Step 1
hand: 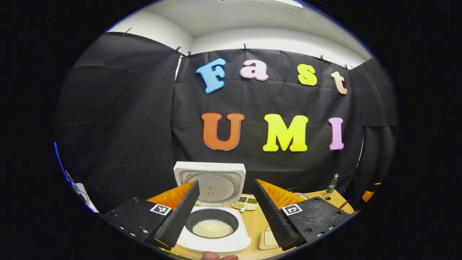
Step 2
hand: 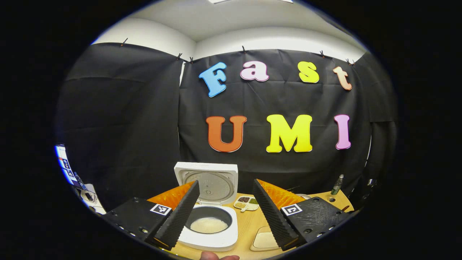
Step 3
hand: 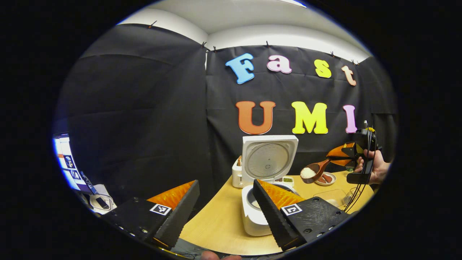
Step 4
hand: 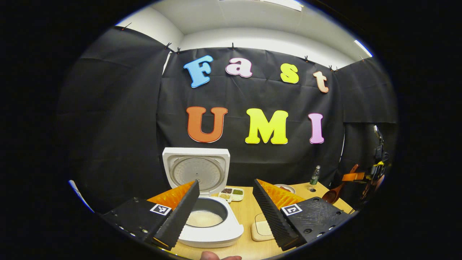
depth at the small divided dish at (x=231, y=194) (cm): 60.8
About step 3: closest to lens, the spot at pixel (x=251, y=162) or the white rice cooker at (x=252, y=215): white rice cooker at (x=252, y=215)
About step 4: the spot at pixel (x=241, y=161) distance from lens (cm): 81.9
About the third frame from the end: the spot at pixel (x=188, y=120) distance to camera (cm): 89.0
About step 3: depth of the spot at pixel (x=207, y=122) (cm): 95.2
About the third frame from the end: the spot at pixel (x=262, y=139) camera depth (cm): 76.4
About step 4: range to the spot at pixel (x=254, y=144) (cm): 82.3
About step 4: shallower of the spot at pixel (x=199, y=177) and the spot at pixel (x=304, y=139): spot at pixel (x=199, y=177)
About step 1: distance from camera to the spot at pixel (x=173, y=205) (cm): 7.5
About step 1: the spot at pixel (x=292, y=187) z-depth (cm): 69.8
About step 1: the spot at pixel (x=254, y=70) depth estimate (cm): 74.8
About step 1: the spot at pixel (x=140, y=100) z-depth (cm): 55.2
